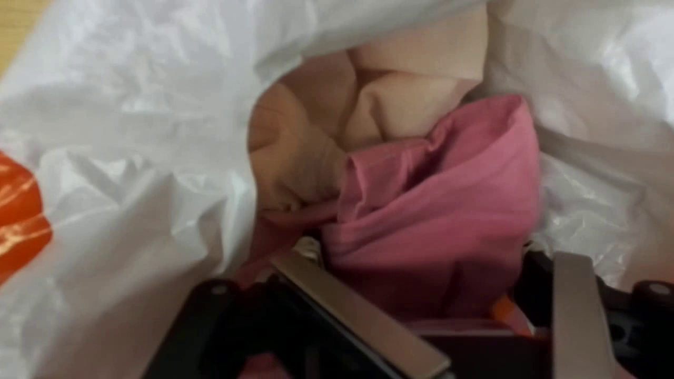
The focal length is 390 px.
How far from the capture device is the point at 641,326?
0.112 m

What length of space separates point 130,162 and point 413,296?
0.311 feet

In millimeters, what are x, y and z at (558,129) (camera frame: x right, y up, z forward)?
(71, 20, 124)

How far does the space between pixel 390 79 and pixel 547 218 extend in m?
0.077

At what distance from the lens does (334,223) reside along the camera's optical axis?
128 millimetres

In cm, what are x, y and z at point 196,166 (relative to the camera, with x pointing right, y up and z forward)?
(-4.2, 0.8, 11.4)

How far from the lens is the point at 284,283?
0.371 ft

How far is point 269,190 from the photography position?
0.136m

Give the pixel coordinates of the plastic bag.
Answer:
[142, 132]

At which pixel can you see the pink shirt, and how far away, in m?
(447,237), 0.121 m

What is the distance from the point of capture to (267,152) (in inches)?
5.20

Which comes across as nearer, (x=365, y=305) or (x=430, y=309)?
(x=365, y=305)

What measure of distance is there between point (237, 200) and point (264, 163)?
19 millimetres

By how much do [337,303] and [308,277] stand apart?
0.065ft

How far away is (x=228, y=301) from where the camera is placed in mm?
101

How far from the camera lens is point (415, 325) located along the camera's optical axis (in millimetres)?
115

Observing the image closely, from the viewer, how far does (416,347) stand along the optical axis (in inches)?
3.06

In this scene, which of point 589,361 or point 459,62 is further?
point 459,62
